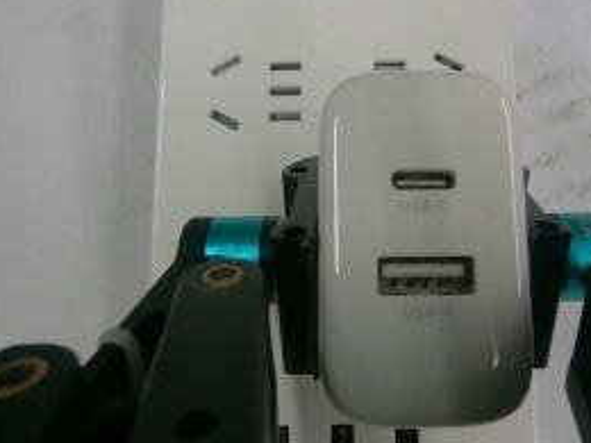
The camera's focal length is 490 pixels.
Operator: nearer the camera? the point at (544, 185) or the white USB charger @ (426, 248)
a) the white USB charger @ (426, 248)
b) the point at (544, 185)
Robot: a) the white USB charger @ (426, 248)
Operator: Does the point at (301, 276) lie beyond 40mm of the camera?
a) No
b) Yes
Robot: b) Yes
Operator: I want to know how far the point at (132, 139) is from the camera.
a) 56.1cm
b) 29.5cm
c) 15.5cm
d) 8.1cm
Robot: c) 15.5cm
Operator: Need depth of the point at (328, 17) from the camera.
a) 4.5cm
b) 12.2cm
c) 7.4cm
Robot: b) 12.2cm
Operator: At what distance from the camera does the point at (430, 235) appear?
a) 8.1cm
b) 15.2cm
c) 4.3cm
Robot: a) 8.1cm
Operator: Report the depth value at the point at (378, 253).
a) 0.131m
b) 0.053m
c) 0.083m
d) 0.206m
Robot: c) 0.083m
